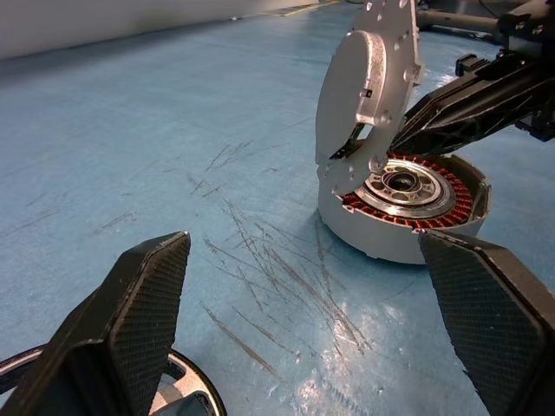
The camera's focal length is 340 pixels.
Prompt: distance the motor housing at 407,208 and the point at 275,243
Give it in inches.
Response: roughly 2.8 in

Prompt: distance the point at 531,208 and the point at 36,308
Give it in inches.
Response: roughly 11.4 in

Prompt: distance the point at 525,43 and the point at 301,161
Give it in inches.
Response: roughly 5.9 in

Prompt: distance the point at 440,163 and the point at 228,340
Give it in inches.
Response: roughly 6.0 in

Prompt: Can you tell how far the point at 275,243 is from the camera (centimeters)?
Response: Roughly 18.9 cm.

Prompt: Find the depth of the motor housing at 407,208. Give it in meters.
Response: It's roughly 0.170 m from the lens.

